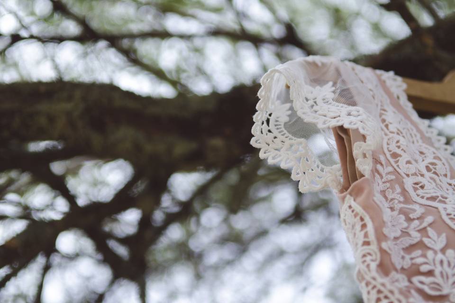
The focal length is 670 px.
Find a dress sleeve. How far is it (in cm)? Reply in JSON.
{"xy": [315, 121], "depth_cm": 83.7}
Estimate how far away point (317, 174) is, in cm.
87.0
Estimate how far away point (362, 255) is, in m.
0.764
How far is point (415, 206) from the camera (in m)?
0.849
